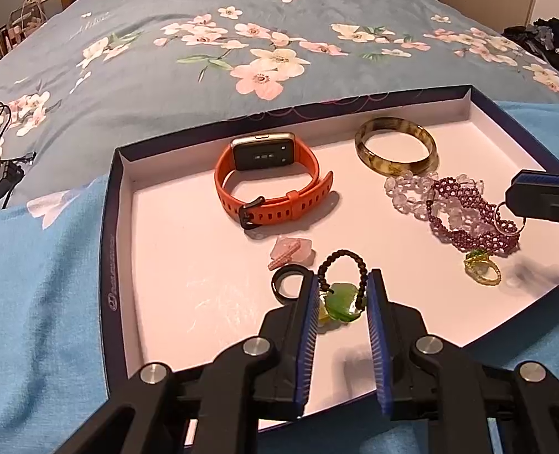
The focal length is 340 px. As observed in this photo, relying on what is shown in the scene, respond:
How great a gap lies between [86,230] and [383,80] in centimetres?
43.4

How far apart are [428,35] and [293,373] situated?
2.812 feet

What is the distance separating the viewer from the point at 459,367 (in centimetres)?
6.7

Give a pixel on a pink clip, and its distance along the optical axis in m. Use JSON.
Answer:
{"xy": [290, 250], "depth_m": 0.184}

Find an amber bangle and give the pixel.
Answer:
(395,153)

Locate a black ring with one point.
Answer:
(288,283)

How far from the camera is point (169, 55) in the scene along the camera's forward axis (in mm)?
462

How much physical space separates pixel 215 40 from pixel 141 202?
0.422 meters

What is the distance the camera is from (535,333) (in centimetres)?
14.1

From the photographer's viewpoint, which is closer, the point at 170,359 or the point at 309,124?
the point at 170,359

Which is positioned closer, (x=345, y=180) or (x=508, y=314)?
(x=508, y=314)

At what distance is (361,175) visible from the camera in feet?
0.734

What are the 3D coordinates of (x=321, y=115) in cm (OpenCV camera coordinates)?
(2.9, -8.1, 23.7)

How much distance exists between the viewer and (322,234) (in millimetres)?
196

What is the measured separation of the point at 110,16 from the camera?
723 millimetres

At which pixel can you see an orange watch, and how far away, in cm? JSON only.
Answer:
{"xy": [270, 181], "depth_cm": 22.5}

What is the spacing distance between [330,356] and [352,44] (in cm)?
63.1

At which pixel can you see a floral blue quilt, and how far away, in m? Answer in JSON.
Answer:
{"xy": [254, 20], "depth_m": 0.672}

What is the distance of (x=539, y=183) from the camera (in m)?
0.126

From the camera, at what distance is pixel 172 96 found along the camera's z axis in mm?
401

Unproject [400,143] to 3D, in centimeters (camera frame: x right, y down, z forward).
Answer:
(9.2, -6.4, 24.4)

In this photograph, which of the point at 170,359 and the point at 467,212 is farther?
the point at 467,212

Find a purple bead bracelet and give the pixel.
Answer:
(470, 220)
